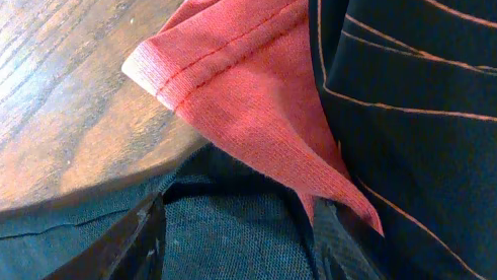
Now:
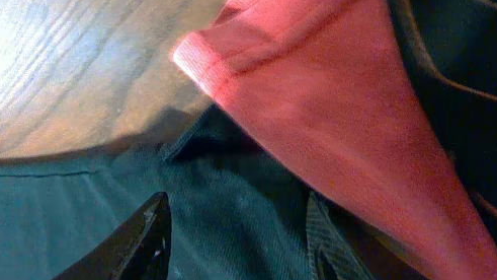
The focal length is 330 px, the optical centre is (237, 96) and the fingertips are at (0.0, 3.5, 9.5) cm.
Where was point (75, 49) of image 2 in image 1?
[13, 98]
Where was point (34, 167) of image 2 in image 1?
out of view
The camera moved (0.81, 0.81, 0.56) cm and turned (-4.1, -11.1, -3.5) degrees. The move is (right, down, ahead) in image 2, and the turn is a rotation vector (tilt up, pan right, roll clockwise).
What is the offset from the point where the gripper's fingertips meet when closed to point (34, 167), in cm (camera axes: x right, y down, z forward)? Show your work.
Match in image 1: out of view, so can't triangulate
Estimated depth ≈ 21.2 cm
Right of the camera ≈ -13.2 cm
Down from the camera ≈ 4.6 cm
From the fingertips = (right, down, depth) - fingertips = (-13.2, 4.6, 21.2) - (0.0, 3.5, 9.5) = (-13.2, 1.1, 11.7) cm
Is that point where the fingertips would close? no
